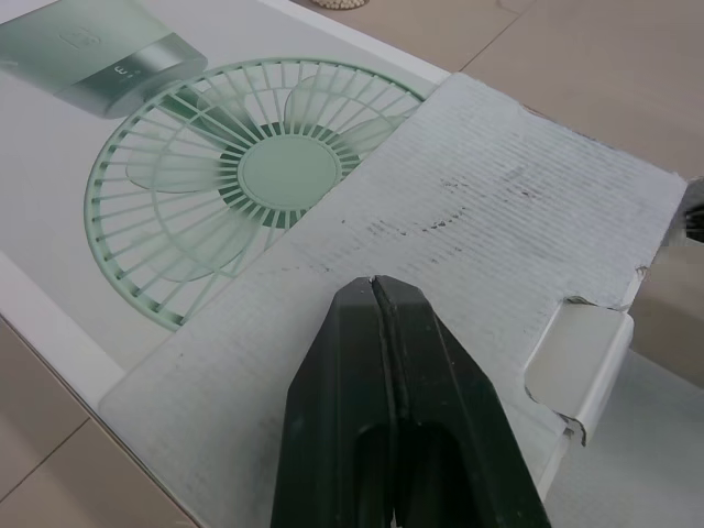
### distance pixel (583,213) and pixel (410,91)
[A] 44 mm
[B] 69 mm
[B] 69 mm

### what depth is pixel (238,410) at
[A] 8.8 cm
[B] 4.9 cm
[A] 8.8 cm

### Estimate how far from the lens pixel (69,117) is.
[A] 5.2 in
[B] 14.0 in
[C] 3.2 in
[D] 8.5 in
[A] 5.2 in

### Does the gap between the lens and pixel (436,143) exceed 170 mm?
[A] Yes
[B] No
[B] No

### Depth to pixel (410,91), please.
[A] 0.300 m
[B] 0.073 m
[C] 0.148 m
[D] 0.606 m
[C] 0.148 m

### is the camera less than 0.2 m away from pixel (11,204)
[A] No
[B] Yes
[B] Yes

